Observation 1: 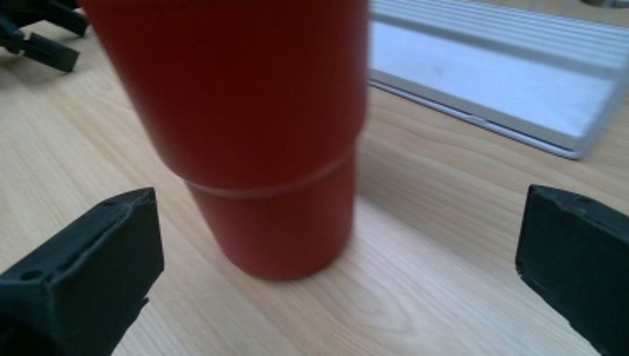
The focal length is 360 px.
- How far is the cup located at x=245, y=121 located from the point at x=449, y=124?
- The distance is about 18.1 centimetres.
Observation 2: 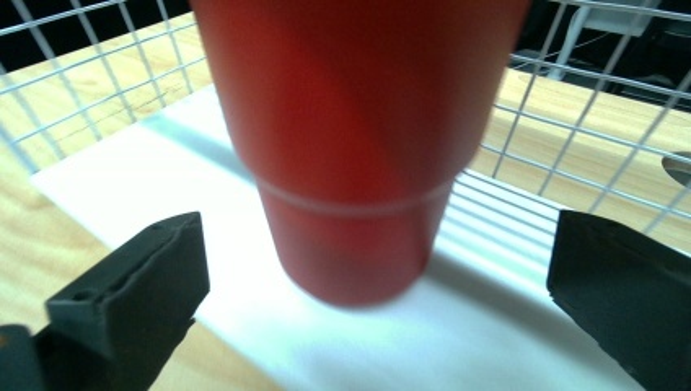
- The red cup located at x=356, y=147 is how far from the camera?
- 8.8 centimetres.
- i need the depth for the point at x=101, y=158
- Looks like 23.4 centimetres.
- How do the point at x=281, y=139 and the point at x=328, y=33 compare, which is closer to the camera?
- The point at x=328, y=33 is closer.
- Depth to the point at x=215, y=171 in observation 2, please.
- Around 22.5 centimetres.
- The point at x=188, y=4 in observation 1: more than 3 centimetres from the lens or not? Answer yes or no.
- yes
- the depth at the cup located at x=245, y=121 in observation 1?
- Around 10.2 centimetres.
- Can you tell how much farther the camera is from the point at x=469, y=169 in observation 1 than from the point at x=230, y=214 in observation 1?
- 7.7 centimetres more distance.
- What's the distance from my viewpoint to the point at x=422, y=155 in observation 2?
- It's roughly 9.3 centimetres from the lens.
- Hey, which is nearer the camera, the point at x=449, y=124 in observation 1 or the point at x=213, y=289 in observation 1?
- Pretty sure it's the point at x=213, y=289 in observation 1.
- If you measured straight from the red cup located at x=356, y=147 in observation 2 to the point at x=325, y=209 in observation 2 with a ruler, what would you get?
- Straight line: 2.6 centimetres.
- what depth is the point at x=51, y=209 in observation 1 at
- Close to 21.9 centimetres.
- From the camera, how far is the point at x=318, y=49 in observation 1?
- Roughly 9.6 centimetres from the viewpoint.
